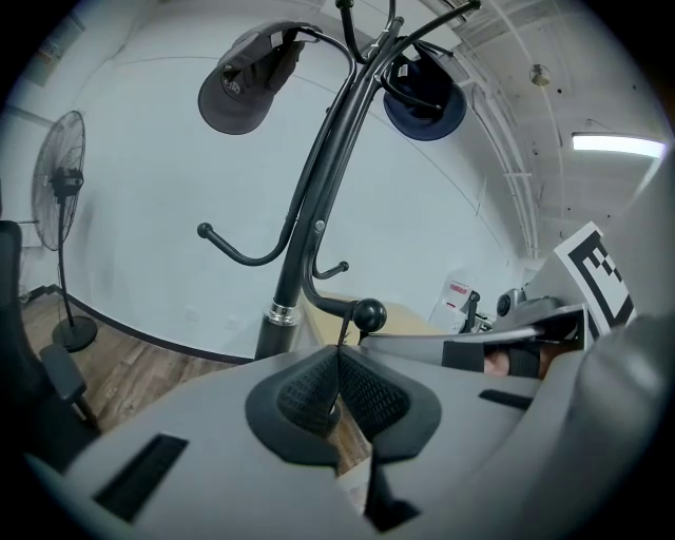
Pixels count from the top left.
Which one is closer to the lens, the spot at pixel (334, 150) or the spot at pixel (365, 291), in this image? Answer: Between the spot at pixel (334, 150) and the spot at pixel (365, 291), the lens is nearest to the spot at pixel (334, 150).
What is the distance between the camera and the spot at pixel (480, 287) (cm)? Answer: The spot at pixel (480, 287) is at a depth of 232.5cm.
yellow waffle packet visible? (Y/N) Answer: N.
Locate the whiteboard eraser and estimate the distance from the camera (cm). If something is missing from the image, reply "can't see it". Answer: can't see it
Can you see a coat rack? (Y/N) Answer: Y.
